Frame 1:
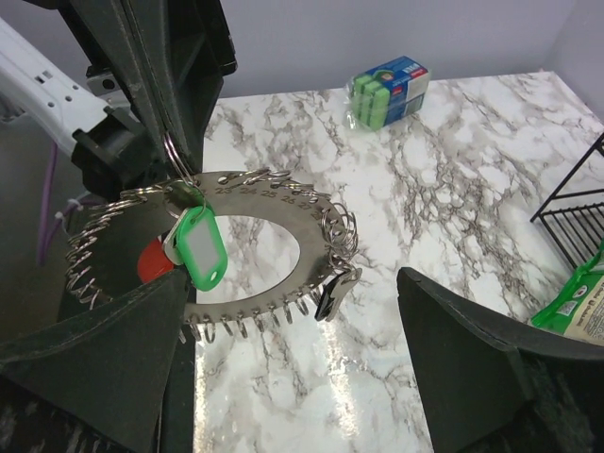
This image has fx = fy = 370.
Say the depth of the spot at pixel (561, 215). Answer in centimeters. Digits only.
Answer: 52.6
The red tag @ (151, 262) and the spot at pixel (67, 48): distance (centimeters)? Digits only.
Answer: 63.6
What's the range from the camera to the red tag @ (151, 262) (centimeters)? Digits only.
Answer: 17.4
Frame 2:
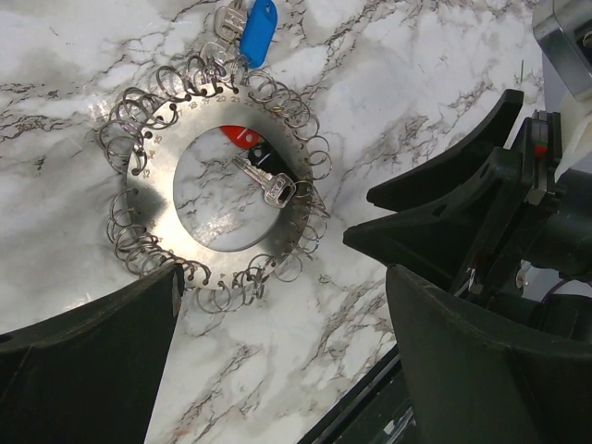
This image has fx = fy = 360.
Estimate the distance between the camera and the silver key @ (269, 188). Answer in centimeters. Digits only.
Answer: 26.8
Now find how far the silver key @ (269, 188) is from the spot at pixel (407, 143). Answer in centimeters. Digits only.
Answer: 16.9
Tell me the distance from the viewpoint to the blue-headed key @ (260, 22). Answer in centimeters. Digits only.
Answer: 24.5
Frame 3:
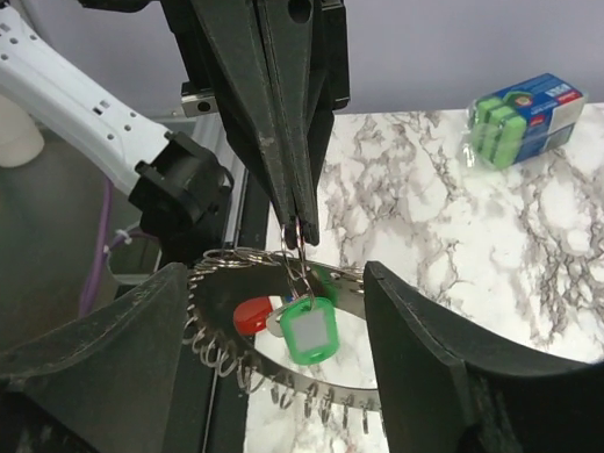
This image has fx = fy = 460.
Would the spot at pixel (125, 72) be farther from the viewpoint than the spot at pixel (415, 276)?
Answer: yes
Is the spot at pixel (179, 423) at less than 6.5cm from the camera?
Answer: no
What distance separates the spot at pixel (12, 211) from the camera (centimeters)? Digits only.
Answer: 60.7
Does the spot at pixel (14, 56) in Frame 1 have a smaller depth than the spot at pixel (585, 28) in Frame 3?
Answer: yes
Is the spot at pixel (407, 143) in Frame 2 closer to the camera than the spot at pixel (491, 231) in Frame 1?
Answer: yes
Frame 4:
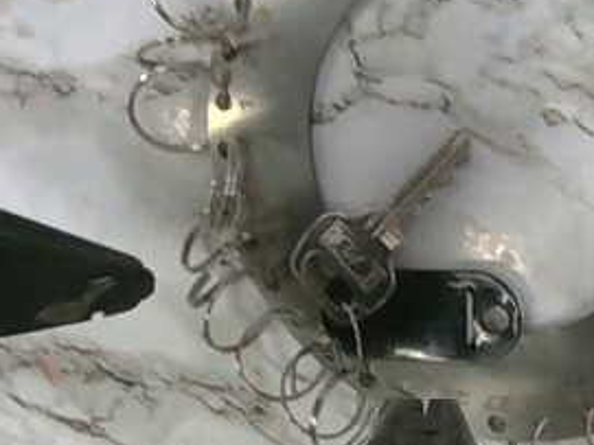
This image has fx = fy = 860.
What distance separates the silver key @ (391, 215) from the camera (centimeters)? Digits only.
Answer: 20.2
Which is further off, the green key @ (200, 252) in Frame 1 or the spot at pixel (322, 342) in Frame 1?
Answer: spot at pixel (322, 342) in Frame 1
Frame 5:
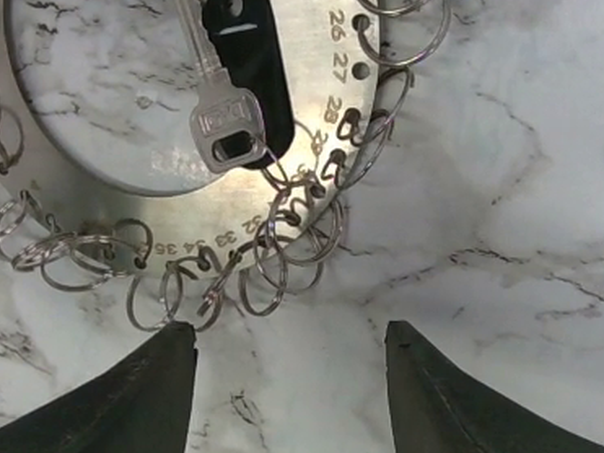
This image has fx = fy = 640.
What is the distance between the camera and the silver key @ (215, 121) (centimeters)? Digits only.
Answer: 17.7
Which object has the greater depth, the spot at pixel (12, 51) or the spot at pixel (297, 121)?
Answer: spot at pixel (12, 51)
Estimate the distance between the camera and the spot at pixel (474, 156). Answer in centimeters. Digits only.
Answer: 16.2
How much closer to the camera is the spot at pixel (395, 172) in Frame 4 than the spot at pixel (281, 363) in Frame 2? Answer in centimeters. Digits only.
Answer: 9.7
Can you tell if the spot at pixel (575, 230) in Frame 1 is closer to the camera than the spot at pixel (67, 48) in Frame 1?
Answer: yes
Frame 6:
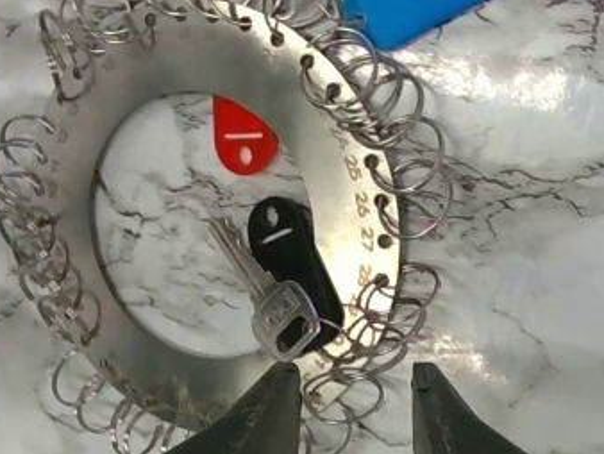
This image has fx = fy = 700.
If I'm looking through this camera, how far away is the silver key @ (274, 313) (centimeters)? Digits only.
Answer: 22.0
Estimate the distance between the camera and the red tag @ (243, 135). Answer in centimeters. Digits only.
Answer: 22.2
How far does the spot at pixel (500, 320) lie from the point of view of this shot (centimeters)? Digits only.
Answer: 18.9
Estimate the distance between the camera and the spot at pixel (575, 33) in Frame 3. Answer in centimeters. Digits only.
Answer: 61.9
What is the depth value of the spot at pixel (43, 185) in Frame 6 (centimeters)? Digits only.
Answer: 26.5
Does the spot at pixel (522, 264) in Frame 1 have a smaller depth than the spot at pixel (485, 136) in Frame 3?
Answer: yes
